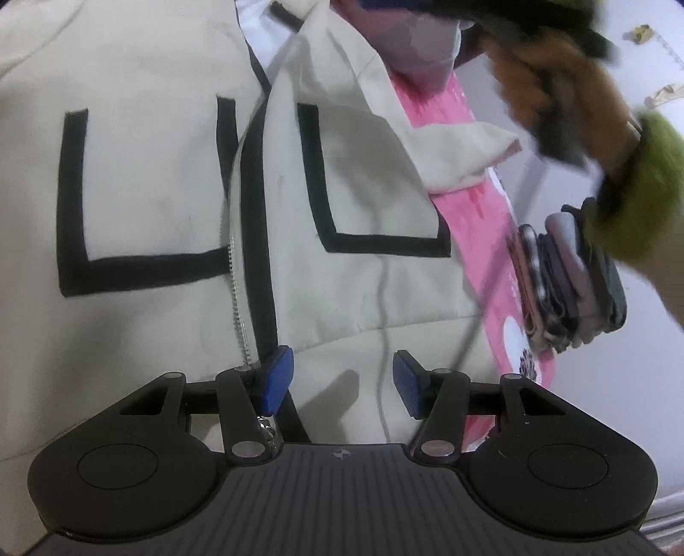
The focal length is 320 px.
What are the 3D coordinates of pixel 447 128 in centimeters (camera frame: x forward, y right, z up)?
(35.9, 13.1, 20.1)

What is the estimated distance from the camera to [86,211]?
103 mm

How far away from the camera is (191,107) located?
0.501ft

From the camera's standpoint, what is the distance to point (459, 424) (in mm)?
70

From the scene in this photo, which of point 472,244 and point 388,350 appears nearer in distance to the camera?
point 388,350

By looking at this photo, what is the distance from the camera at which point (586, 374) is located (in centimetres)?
88.4

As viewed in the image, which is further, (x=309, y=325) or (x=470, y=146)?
(x=470, y=146)

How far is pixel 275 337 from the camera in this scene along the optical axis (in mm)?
152

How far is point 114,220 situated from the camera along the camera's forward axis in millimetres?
113

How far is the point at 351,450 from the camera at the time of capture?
62mm

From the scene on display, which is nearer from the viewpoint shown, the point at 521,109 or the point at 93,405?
the point at 93,405

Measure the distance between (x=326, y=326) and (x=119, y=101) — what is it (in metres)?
0.17

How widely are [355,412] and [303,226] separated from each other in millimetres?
111

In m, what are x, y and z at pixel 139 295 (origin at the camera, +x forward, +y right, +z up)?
(0.116, -0.087, -0.004)

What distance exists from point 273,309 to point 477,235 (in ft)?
1.26

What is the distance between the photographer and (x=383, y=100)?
31.4 centimetres

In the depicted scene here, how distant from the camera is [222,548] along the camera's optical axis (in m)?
0.04

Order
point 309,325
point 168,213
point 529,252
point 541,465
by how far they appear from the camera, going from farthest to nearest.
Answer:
1. point 529,252
2. point 309,325
3. point 168,213
4. point 541,465

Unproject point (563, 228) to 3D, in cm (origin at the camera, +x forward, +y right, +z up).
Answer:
(46.9, 38.9, 10.3)

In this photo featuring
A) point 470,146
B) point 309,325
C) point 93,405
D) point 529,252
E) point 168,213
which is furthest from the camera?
point 529,252

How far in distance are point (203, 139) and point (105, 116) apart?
0.200ft

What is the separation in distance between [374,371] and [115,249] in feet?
0.50

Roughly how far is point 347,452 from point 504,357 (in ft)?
1.31
